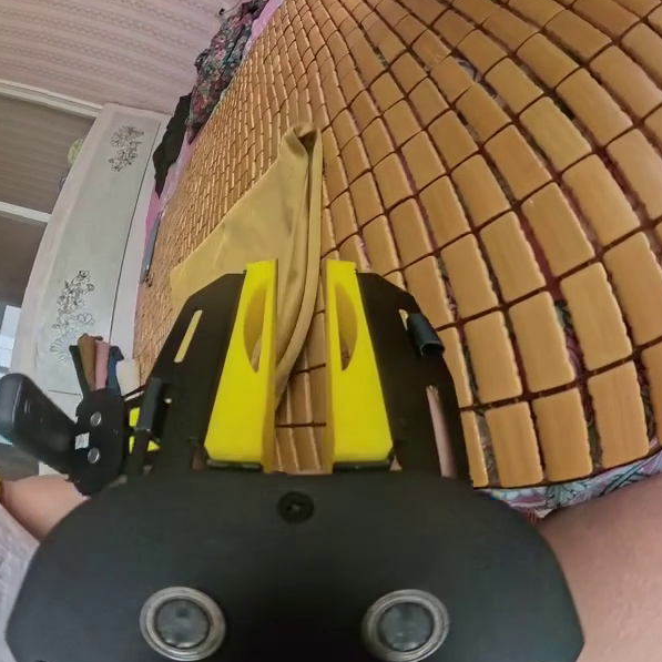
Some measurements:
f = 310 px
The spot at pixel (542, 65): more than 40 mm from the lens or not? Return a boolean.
True
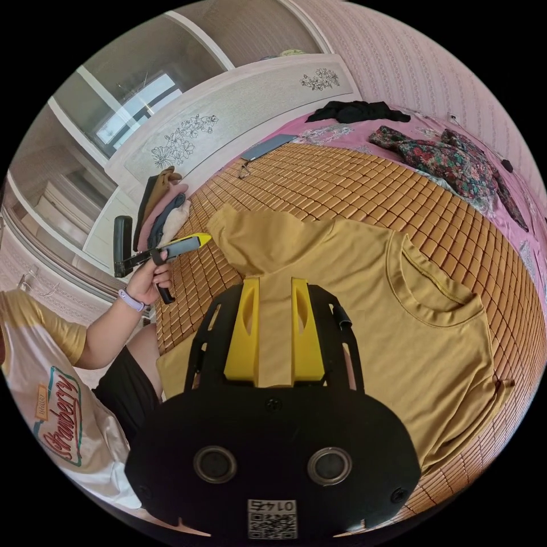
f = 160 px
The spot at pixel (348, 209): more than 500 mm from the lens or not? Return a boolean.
False
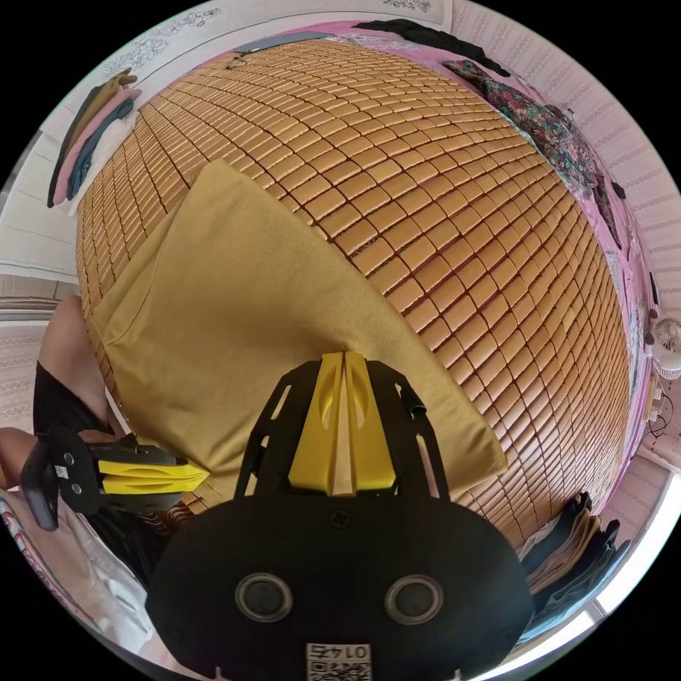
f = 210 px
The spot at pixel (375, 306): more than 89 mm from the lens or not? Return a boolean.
True
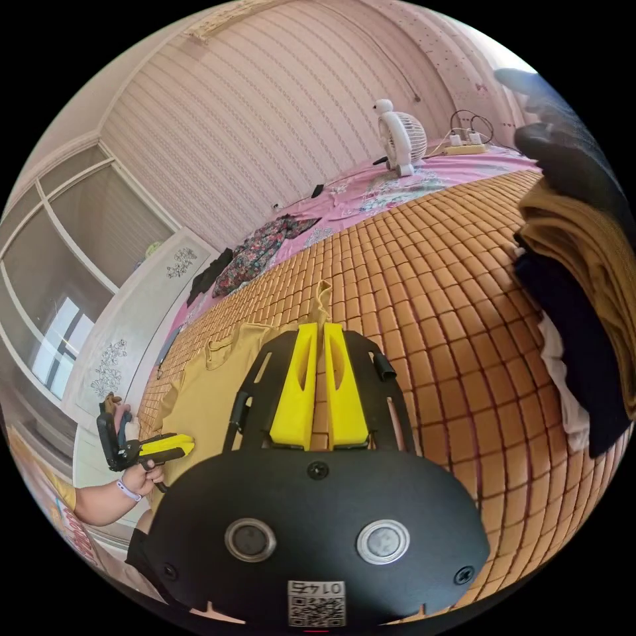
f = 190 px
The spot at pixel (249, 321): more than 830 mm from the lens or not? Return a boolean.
False
